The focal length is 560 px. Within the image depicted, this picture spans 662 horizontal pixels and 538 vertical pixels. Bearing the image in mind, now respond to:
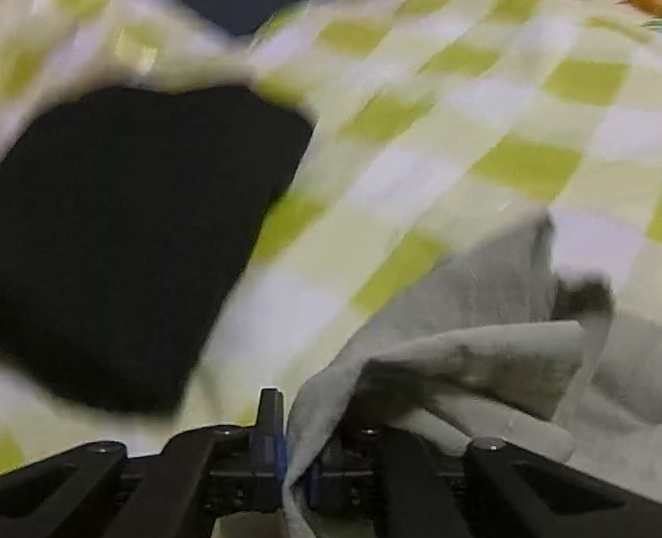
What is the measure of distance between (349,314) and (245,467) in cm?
17.8

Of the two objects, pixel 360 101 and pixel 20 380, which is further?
pixel 360 101

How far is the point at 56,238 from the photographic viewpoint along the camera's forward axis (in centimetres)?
27.6

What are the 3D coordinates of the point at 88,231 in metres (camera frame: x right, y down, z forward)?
(-0.128, -0.020, 0.283)

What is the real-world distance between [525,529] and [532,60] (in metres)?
0.415

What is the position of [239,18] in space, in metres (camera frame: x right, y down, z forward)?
(-0.096, -0.274, 0.572)

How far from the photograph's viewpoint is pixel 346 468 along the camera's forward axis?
0.093 metres

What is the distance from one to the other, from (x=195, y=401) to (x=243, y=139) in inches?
6.78

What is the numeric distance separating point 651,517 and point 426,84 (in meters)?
0.389

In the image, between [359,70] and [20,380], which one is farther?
[359,70]

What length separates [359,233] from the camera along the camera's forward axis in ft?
1.003

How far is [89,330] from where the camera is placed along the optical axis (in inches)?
9.55

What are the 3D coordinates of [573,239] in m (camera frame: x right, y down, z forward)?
(0.123, -0.015, 0.270)

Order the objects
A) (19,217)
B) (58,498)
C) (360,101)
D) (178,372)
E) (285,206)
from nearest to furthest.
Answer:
(58,498), (178,372), (19,217), (285,206), (360,101)

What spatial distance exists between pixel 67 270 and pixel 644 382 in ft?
0.853

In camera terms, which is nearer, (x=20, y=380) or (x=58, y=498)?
(x=58, y=498)

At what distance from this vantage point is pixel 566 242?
0.886 ft

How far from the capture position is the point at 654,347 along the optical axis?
184 mm

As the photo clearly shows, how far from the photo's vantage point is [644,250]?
0.253m

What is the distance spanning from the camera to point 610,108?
0.336 m

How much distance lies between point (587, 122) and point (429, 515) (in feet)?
1.087

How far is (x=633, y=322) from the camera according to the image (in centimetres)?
19.8

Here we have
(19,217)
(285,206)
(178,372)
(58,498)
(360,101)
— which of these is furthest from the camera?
(360,101)
